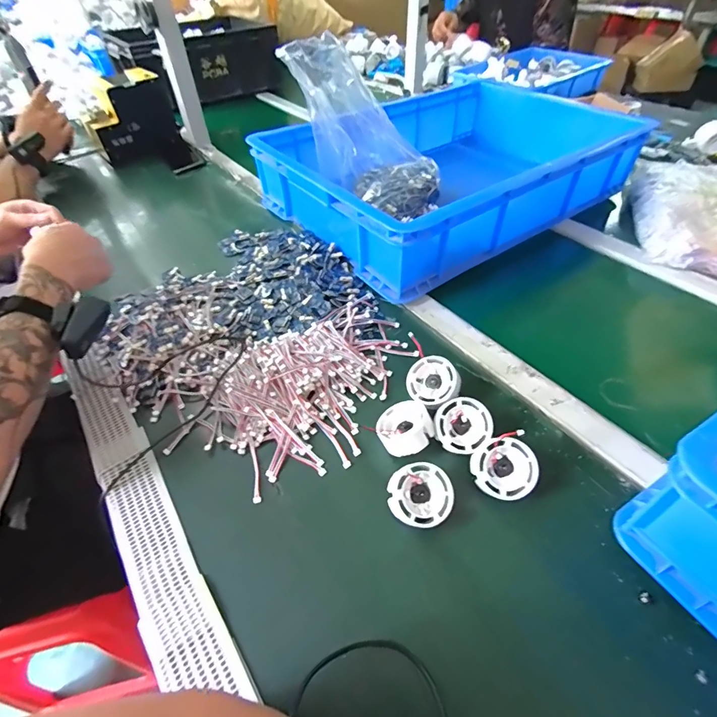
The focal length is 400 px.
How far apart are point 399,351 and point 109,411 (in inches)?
13.85

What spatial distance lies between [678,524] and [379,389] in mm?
287

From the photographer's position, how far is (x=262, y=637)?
1.054 feet

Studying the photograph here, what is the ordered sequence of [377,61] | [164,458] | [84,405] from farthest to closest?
[377,61] → [84,405] → [164,458]

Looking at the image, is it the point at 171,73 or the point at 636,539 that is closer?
the point at 636,539

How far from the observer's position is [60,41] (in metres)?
1.376

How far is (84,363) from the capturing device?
1.687 ft

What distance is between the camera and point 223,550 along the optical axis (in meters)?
0.364

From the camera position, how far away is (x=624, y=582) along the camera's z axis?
326mm

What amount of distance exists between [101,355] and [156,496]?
22.3cm

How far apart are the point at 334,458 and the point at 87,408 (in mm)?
308

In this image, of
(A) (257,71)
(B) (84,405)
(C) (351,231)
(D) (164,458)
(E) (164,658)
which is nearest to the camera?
(E) (164,658)

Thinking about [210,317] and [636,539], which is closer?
[636,539]

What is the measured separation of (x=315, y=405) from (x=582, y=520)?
0.282 metres

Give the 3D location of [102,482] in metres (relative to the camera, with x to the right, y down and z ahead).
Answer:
(-0.266, 0.129, 0.416)

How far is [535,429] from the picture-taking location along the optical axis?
1.372ft

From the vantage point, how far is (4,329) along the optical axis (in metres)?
0.400

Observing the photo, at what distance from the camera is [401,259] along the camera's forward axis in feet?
1.641

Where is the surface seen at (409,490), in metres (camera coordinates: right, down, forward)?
(0.046, 0.120, 0.365)

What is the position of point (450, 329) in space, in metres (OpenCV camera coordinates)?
(0.121, -0.039, 0.528)

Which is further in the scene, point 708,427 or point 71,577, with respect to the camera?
point 71,577

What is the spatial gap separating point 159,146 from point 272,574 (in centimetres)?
109.0

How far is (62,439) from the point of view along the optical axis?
0.669 meters
